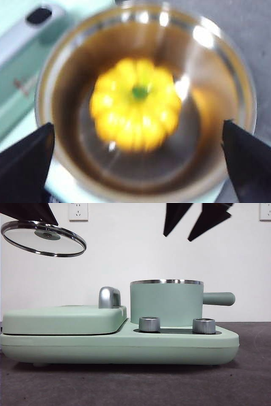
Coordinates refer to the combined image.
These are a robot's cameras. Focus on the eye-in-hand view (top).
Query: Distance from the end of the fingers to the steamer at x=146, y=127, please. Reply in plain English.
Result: The steamer at x=146, y=127 is 12.6 cm away.
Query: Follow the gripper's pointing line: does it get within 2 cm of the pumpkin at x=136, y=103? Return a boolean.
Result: false
